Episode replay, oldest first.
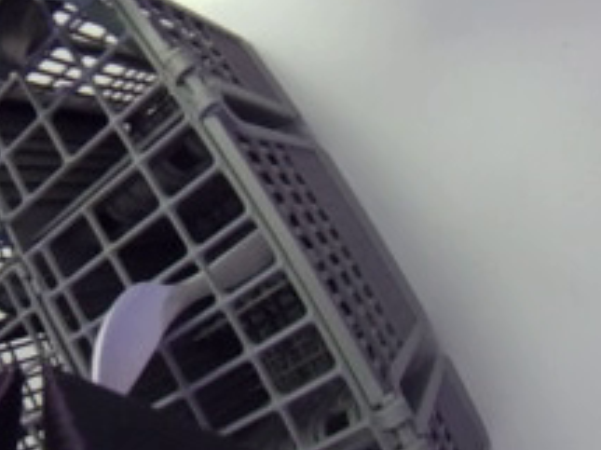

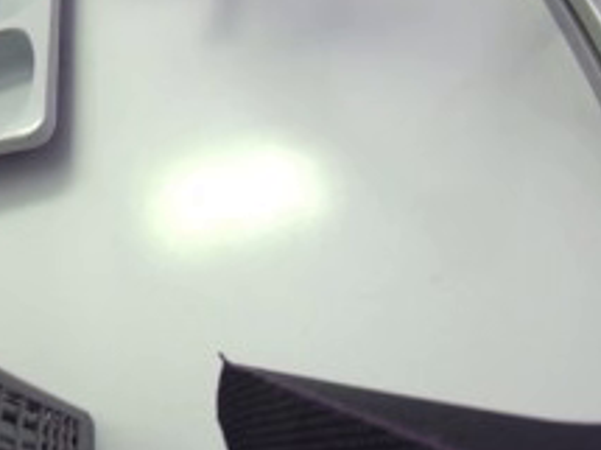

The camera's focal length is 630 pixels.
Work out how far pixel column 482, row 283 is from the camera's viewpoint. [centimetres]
26.8 cm
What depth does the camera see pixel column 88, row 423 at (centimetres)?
25.2 cm
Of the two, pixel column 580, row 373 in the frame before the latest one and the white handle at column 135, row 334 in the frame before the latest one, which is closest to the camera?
The white handle at column 135, row 334 in the frame before the latest one
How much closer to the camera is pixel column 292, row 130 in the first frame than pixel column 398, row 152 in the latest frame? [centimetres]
4.0 cm
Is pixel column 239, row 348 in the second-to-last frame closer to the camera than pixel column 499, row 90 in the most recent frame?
Yes
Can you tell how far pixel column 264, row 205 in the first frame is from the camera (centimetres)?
15.2 cm
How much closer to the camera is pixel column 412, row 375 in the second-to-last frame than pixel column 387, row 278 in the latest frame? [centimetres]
7.0 cm
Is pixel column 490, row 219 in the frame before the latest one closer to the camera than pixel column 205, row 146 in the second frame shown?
Yes
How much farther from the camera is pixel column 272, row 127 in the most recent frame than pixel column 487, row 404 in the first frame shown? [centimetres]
6.0 cm
